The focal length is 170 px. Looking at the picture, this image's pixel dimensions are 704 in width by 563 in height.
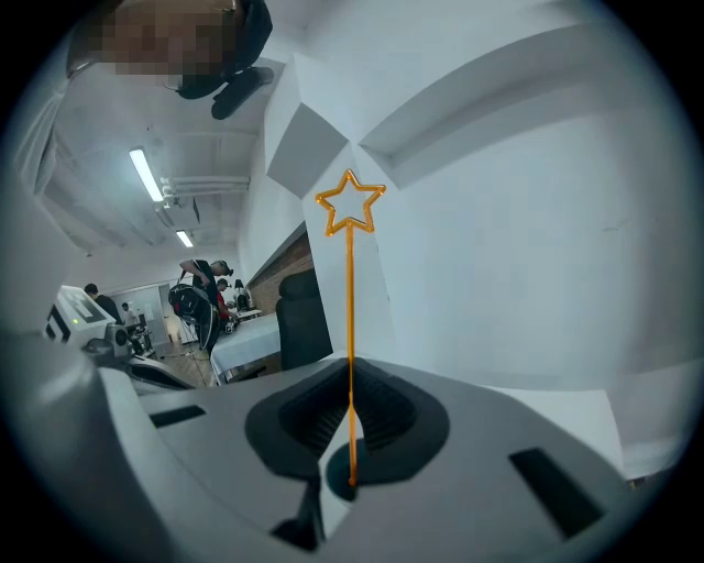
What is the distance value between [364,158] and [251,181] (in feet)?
7.411

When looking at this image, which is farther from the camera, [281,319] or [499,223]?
[281,319]

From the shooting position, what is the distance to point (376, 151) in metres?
0.503

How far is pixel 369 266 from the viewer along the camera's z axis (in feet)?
1.557

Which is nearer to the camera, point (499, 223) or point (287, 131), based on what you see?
point (499, 223)

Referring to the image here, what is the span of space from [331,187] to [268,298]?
2416 mm

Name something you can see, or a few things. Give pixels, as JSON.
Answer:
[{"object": "thin orange star stick", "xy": [352, 330]}, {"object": "dark cup", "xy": [333, 484]}]

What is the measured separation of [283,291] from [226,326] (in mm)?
929

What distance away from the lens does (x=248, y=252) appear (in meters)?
2.697

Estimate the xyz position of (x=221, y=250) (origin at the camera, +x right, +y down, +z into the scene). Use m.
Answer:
(-3.825, -0.818, 4.098)

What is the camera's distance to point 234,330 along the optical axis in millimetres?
1407

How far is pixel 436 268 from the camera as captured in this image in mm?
508

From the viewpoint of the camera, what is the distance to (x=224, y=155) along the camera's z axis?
5.386 feet

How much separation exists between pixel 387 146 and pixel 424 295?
21.25 inches

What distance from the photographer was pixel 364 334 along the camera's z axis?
1.778ft

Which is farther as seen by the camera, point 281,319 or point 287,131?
point 281,319

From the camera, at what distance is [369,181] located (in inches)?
17.99

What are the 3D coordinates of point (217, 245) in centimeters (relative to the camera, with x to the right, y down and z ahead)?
(-394.4, -94.5, 402.5)
